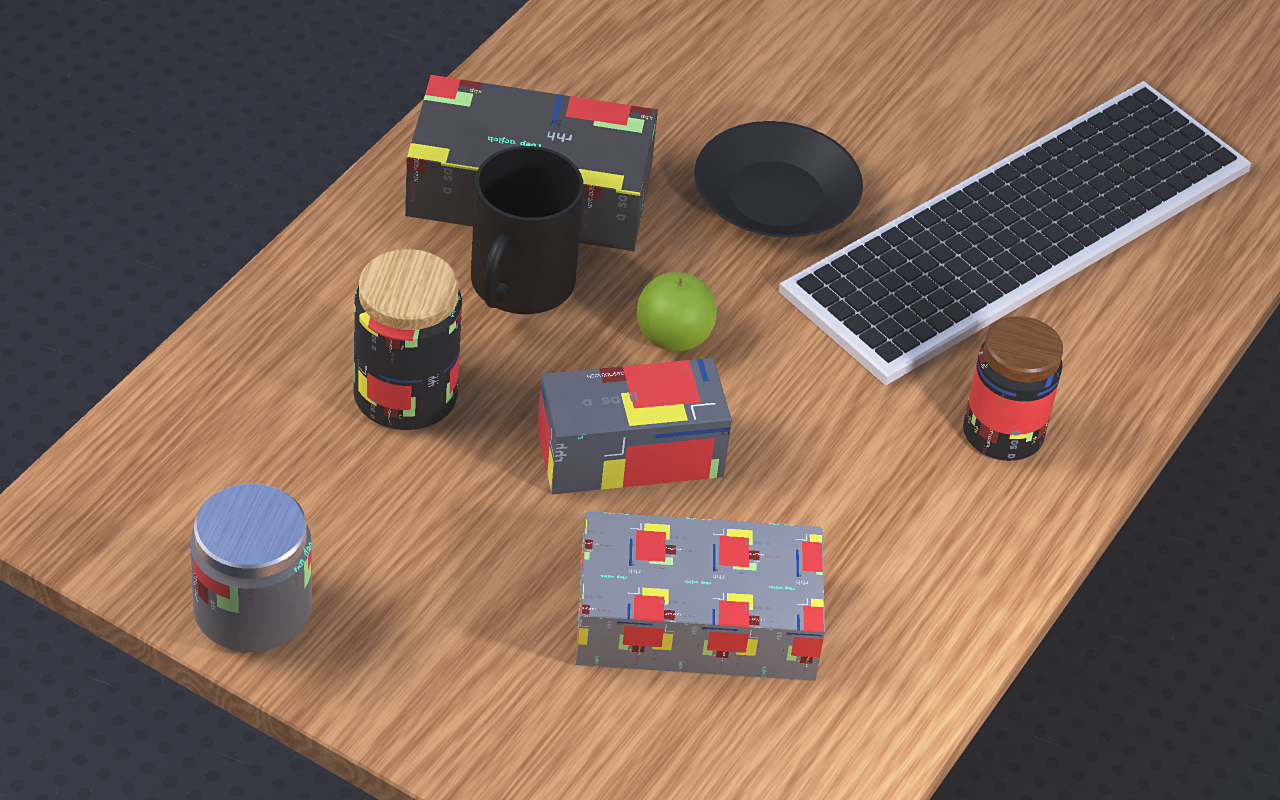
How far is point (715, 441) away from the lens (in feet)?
7.766

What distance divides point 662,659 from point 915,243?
49.6 cm

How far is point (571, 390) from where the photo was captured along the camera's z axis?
2360mm

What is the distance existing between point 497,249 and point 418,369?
0.132 metres

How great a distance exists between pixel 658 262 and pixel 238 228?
1005 millimetres

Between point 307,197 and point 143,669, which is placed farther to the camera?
point 307,197

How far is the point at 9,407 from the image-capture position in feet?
10.630

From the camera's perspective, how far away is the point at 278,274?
2.515 m

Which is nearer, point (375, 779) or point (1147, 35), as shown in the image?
point (375, 779)

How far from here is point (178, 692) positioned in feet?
9.862

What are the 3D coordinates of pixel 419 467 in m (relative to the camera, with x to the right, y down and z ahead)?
(-0.170, 0.052, 2.385)

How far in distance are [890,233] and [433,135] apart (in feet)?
1.274

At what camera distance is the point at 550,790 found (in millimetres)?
2188

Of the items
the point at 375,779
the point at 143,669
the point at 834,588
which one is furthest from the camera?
the point at 143,669

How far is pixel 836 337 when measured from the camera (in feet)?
8.214

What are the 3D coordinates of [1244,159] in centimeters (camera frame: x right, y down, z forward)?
(52.4, -20.8, 267.8)

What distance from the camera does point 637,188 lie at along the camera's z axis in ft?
8.260

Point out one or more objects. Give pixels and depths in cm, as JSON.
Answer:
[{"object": "keyboard", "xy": [1012, 231], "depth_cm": 259.4}]
